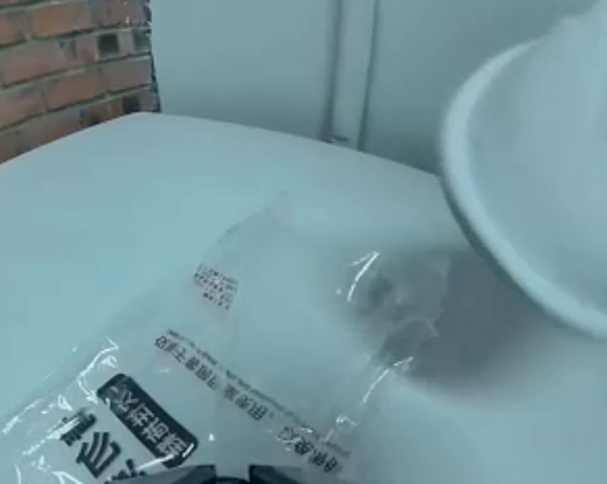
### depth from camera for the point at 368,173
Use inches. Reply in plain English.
It's about 13.5 in away.

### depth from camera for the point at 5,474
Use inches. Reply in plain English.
It's about 2.4 in away.

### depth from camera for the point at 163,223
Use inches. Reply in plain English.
It's about 8.5 in away.

